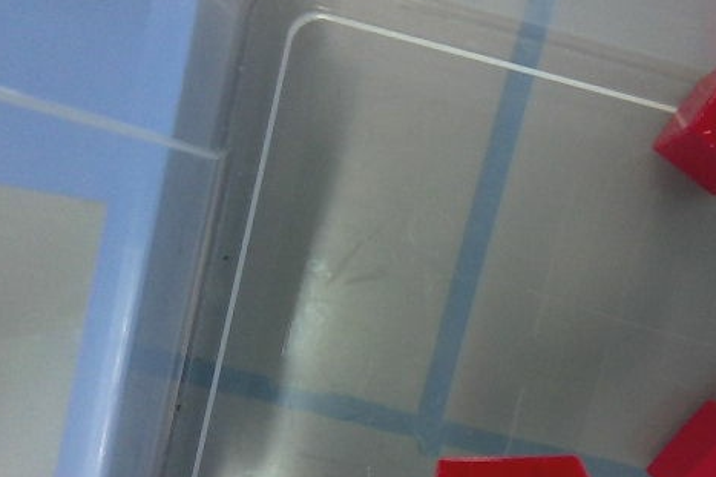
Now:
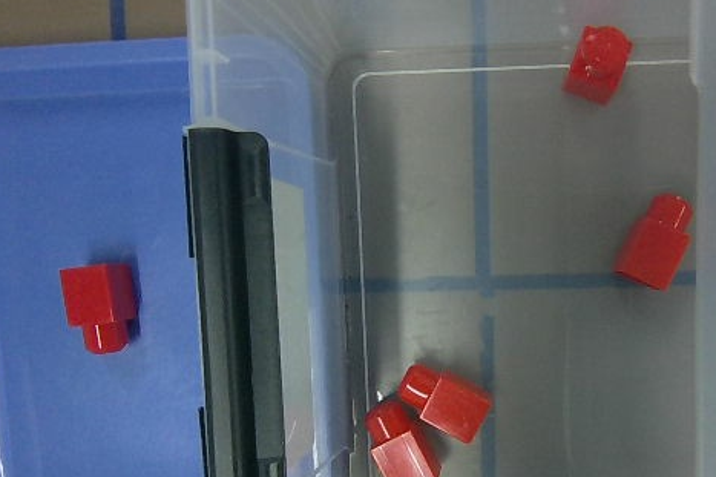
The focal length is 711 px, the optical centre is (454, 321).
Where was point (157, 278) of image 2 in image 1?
out of view
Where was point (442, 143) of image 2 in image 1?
[422, 176]
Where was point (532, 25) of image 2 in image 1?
[636, 21]
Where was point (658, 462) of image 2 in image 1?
out of view
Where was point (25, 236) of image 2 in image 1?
out of view
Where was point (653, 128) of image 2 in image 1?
out of view
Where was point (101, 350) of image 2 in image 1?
out of view
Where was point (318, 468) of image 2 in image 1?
out of view
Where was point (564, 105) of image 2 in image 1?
[648, 174]
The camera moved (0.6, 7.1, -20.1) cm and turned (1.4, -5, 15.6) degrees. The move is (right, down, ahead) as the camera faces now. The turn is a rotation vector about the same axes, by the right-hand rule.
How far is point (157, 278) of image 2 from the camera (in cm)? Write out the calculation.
Match in image 1: out of view, so can't triangulate
Depth by eye ≈ 47.3 cm
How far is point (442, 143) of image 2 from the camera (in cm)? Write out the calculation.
Match in image 1: (422, 176)
Lens distortion: small
With the camera's turn undone = (422, 176) rotated by (-1.4, 5, -15.6) degrees = (448, 200)
Disparity in y = 200 − 143 = 57 px
Pixels from centre = 200 − 321 = -121 px
Depth = (focal length × move down − pixels from centre × move ahead) ÷ disparity = (711 × 7.1 − (-121) × (-20.1)) ÷ 57 = (5048.1 − 2432.1) ÷ 57 = 2616 ÷ 57 = 45.9 cm
